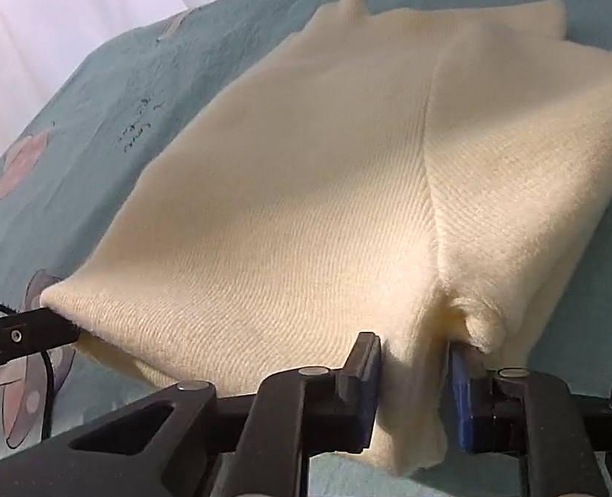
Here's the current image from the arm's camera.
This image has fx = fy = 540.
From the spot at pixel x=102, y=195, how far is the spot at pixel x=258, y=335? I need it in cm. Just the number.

29

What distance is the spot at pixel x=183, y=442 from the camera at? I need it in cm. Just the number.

8

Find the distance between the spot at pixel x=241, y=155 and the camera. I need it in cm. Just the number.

26

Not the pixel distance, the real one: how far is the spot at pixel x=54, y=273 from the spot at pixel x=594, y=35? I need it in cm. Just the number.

40

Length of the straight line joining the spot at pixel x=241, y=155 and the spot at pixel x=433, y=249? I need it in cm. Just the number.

13

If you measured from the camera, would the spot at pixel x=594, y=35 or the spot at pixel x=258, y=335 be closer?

spot at pixel x=258, y=335

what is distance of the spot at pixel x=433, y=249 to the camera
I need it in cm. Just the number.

17

